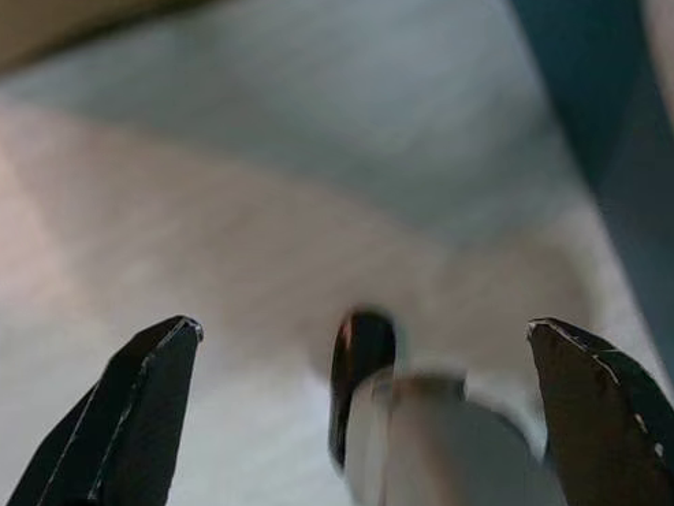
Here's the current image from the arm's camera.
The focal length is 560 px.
What is the direct line distance between point [406, 304] and point [127, 383]?
A) 81 millimetres
B) 304 millimetres
C) 589 millimetres
D) 157 millimetres
Answer: C)
Quick one: point [285, 479] nearer the lens than point [127, 383]?
A) No
B) Yes
Answer: A)
Looking at this photo, what's the depth of point [227, 439]?
A) 630 millimetres
B) 325 millimetres
Answer: A)
How much distance separates the camera from point [561, 446]?
A) 162 millimetres
B) 96 millimetres
C) 274 millimetres
D) 56 millimetres
Answer: B)
From this vantage point, how far off is point [406, 304]?
A) 657 millimetres
B) 991 millimetres
C) 2251 millimetres
D) 1493 millimetres
Answer: A)
How much extra distance from the camera does point [230, 348] have compared with point [600, 353]?
A) 1591 millimetres
B) 544 millimetres
C) 930 millimetres
Answer: B)
dist point [227, 439] to point [230, 348]?
A) 186 millimetres
B) 106 millimetres
Answer: B)
